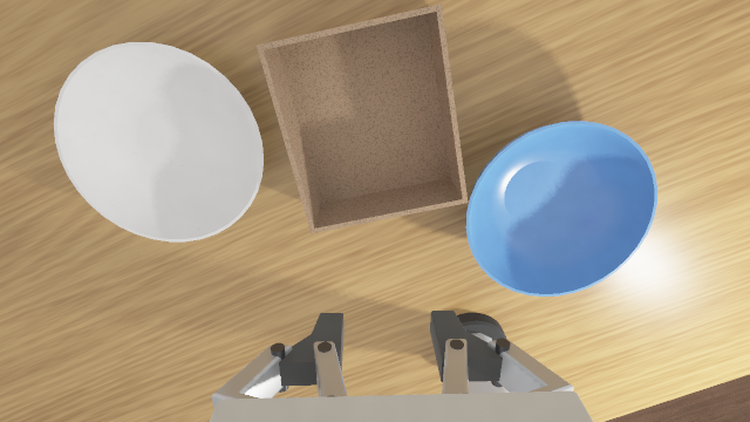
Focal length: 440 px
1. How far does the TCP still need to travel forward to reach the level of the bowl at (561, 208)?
around 12.3 inches
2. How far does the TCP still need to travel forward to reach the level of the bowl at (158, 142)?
around 12.4 inches
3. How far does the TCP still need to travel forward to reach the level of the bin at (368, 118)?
around 12.4 inches
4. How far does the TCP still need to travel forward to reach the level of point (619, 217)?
around 11.1 inches
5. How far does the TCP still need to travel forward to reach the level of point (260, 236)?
around 12.5 inches
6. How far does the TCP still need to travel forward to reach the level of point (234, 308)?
around 12.5 inches
